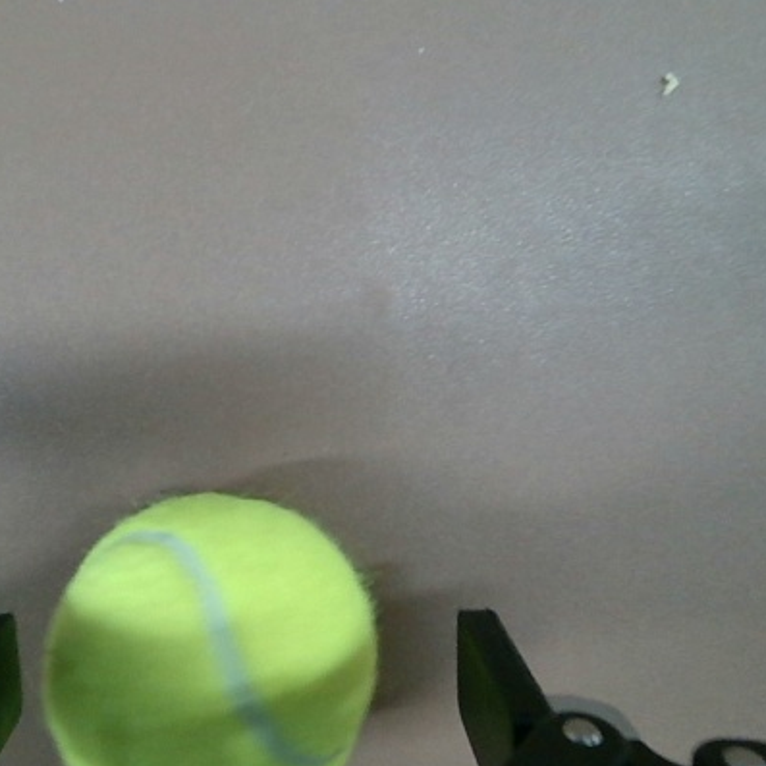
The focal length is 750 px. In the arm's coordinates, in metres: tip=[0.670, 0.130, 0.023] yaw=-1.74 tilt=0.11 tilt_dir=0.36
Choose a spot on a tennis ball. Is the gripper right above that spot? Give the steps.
Tennis ball: at (213, 656)
Spot straight below the gripper: (239, 627)
Offset right in the image ≈ -0.002 m
Offset up in the image ≈ 0.002 m
Image right, in the arm's axes = (cos(yaw), sin(yaw)) = (cos(-1.74), sin(-1.74)) = (-0.168, -0.986)
Image up, in the arm's axes = (-sin(yaw), cos(yaw)) = (0.986, -0.168)
Move = offset right · image right + offset up · image up = -0.002 · (-0.168, -0.986) + 0.002 · (0.986, -0.168) = (0.002, 0.002) m
New position = tip + move = (0.670, 0.130) + (0.002, 0.002) = (0.672, 0.132) m
Distance to move = √(0.002² + 0.002²) = 0.003 m
Lined up (within 0.02 m)? 0.003 < 0.02, so yes
